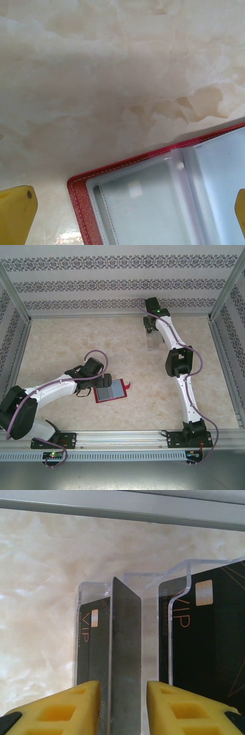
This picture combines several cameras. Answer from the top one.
How far is point (177, 31) from me, looking through this camera? No need to be exact. Don't use digits.
fifteen centimetres

Work out how far the wallet seen at (215, 168) is from the camera's viewpoint. No need to be exact. Don't use digits.
fifteen centimetres

how far away is point (235, 102) from the camera in this shot
No need to be exact. Don't use digits.
sixteen centimetres

What is the depth value of point (72, 206)? No need to be exact. Don't use digits.
fourteen centimetres

